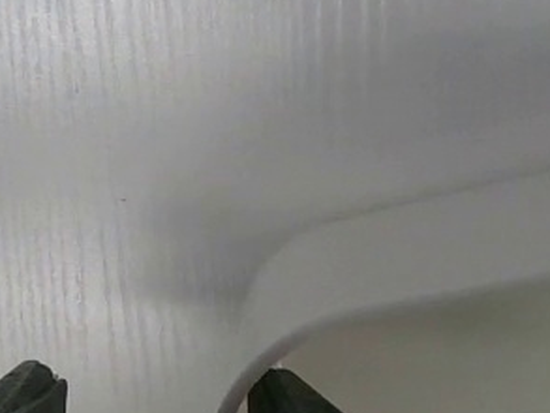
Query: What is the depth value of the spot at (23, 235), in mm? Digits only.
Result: 199
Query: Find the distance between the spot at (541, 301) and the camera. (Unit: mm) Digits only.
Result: 202
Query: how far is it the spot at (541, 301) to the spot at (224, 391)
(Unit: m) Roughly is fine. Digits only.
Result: 0.09
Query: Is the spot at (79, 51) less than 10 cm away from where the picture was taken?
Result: no
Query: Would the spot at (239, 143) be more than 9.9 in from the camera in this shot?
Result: no
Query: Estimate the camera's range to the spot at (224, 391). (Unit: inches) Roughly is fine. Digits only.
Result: 8
